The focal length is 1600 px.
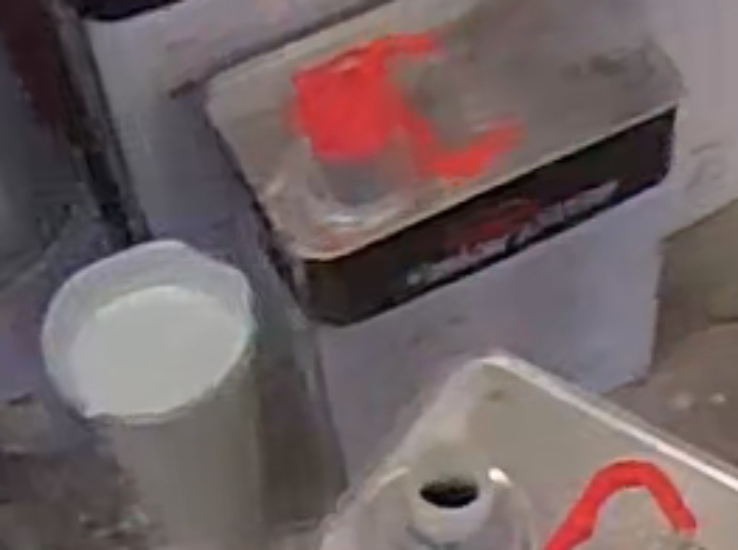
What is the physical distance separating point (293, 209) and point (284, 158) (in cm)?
2.0

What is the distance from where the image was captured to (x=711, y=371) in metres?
0.762

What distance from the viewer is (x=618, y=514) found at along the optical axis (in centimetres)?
51.1

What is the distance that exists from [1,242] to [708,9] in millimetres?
316

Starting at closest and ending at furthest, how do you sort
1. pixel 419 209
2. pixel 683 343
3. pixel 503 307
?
pixel 419 209
pixel 503 307
pixel 683 343

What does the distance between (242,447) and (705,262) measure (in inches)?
10.02

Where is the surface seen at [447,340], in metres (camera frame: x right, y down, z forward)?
(0.034, 0.029, 0.700)

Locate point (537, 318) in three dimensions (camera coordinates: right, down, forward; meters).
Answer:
(0.075, 0.019, 0.709)

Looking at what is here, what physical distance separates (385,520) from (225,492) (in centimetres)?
20.9

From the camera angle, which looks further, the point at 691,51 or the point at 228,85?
the point at 691,51

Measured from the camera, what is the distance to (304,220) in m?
0.611

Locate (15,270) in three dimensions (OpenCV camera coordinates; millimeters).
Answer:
(-149, -2, 687)

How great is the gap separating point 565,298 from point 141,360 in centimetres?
19.5

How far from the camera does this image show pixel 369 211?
60.4cm

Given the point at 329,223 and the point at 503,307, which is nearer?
the point at 329,223

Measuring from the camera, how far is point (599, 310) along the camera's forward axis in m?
0.724

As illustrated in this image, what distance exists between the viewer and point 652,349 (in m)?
0.756

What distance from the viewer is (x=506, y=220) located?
62.7 cm

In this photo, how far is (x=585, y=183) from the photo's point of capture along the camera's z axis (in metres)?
0.632

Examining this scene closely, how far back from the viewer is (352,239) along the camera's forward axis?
60.4 cm

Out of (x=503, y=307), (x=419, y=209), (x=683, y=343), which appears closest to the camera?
(x=419, y=209)

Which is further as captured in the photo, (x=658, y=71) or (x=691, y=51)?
(x=691, y=51)

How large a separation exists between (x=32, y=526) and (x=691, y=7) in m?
0.366
